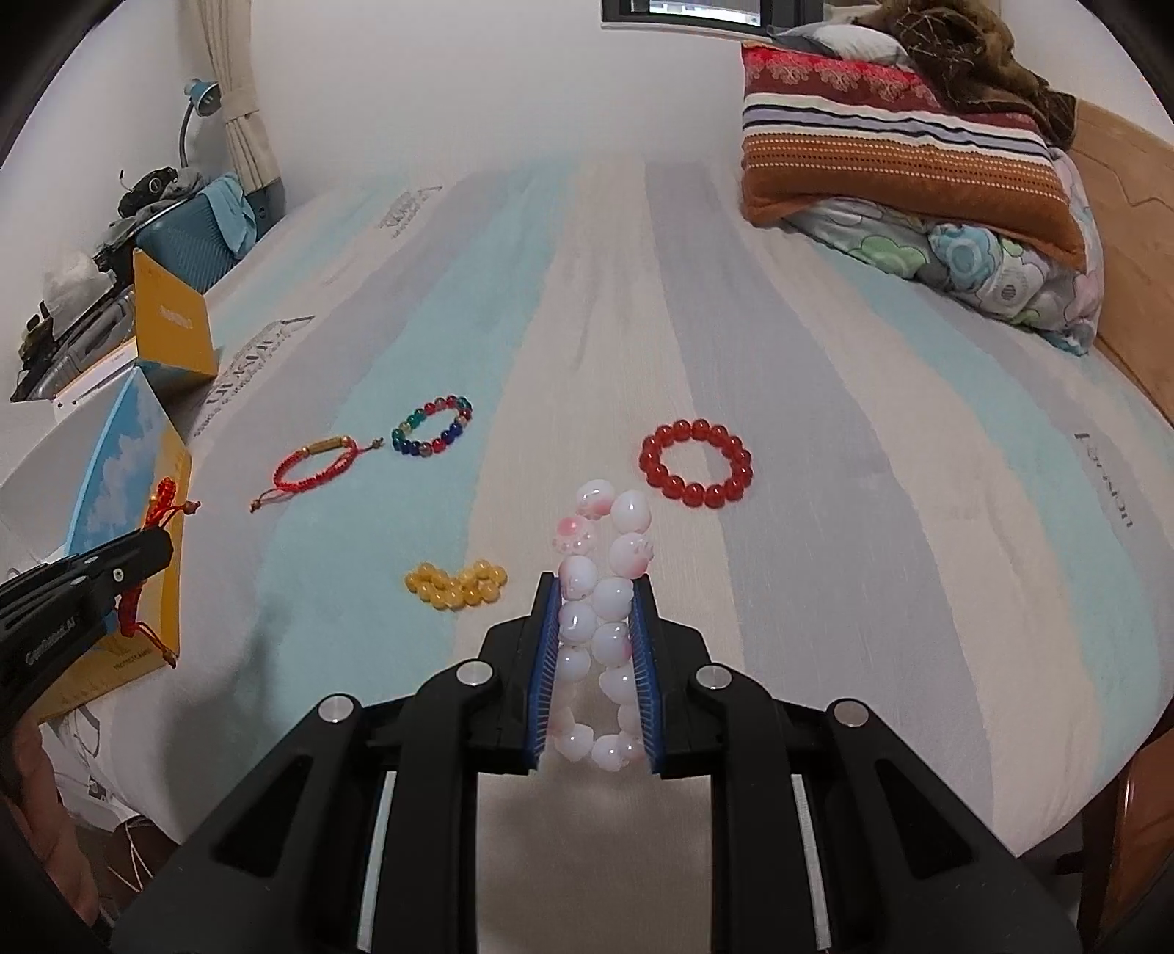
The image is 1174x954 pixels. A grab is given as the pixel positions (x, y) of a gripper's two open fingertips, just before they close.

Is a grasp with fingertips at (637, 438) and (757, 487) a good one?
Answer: Yes

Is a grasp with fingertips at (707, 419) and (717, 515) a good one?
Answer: Yes

